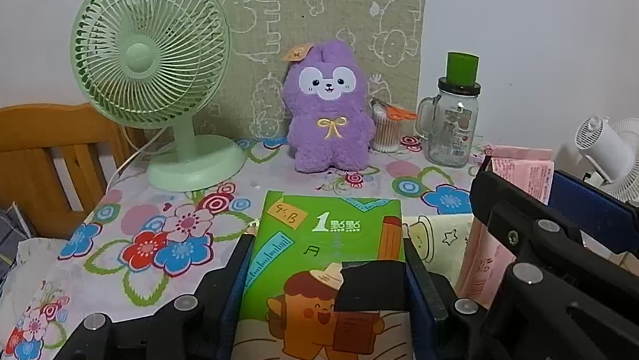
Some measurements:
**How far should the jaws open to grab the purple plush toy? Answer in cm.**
11.7

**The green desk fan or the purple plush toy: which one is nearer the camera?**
green desk fan

